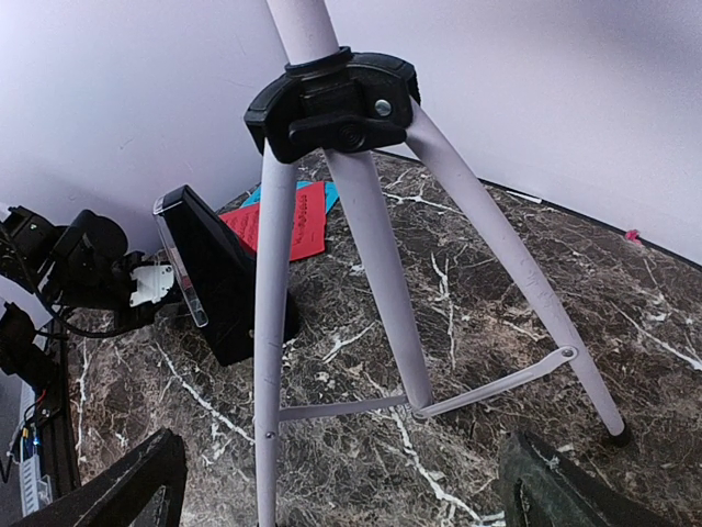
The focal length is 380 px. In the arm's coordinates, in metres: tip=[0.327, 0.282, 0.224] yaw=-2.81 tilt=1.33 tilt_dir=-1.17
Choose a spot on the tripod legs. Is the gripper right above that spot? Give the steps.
Tripod legs: pixel (377, 275)
Where the gripper would land: below the image
Error right in the image ≈ 0.011 m
Error up in the image ≈ 0.099 m
Image right, in the arm's axes = (cos(yaw), sin(yaw)) = (cos(-2.81), sin(-2.81)) = (-0.946, -0.326)
Image up, in the arm's axes = (-sin(yaw), cos(yaw)) = (0.326, -0.946)
Move = error right × image right + error up × image up = 0.011 × (-0.946, -0.326) + 0.099 × (0.326, -0.946) = (0.022, -0.097) m
Goal = tip + move = (0.327, 0.282) + (0.022, -0.097) = (0.349, 0.185) m
Length of the move = √(0.022² + (-0.097)²) = 0.099 m
Lined up (within 0.02 m)? 0.099 ≥ 0.02, so no
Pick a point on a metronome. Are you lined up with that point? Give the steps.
Metronome: pixel (224, 275)
Where the gripper would land: below the image
Error right in the image ≈ -0.156 m
Error up in the image ≈ 0.241 m
Image right, in the arm's axes = (cos(yaw), sin(yaw)) = (cos(-2.81), sin(-2.81)) = (-0.946, -0.326)
Image up, in the arm's axes = (-sin(yaw), cos(yaw)) = (0.326, -0.946)
Move = error right × image right + error up × image up = -0.156 × (-0.946, -0.326) + 0.241 × (0.326, -0.946) = (0.226, -0.177) m
Goal = tip + move = (0.327, 0.282) + (0.226, -0.177) = (0.553, 0.105) m
Length of the move = √(0.226² + (-0.177)²) = 0.287 m
Lined up (within 0.02 m)? 0.287 ≥ 0.02, so no
